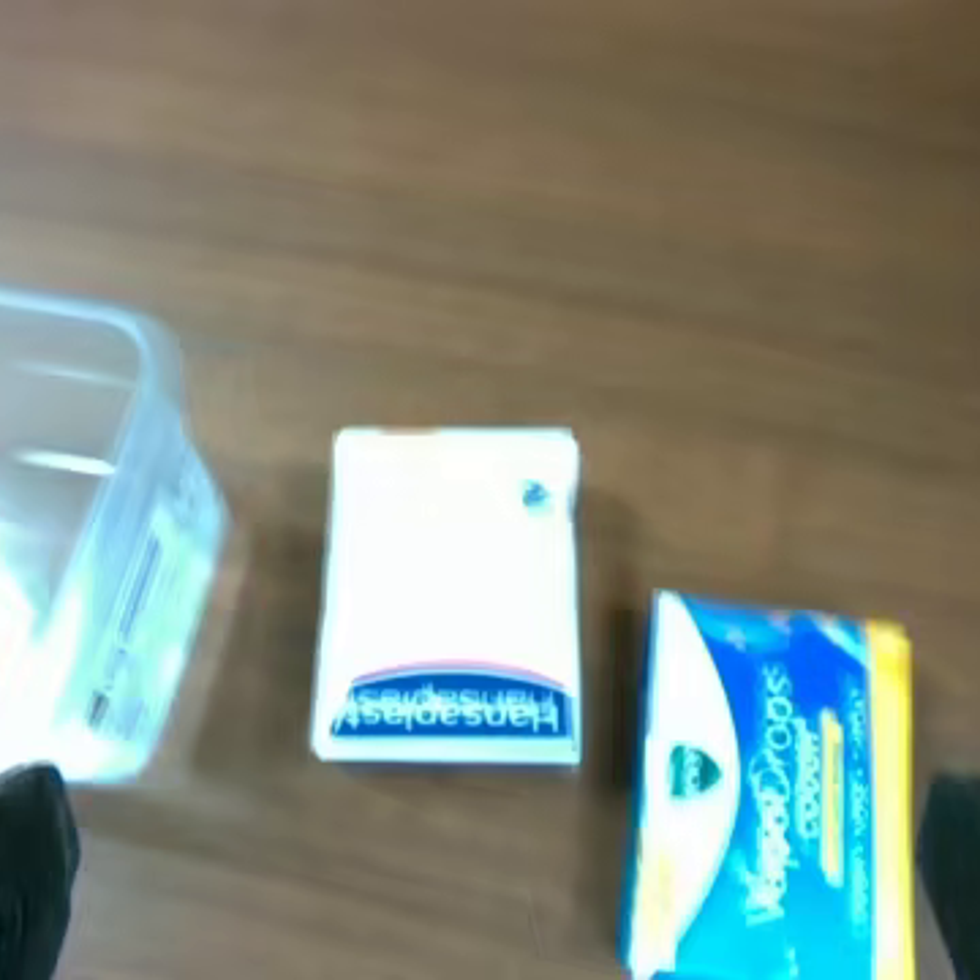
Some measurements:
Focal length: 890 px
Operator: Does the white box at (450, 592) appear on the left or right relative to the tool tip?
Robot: left
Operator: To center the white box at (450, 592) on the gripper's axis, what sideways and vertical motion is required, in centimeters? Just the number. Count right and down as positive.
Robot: (-2.3, 7.5)
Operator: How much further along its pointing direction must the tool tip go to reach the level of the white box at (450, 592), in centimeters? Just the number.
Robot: 16.8
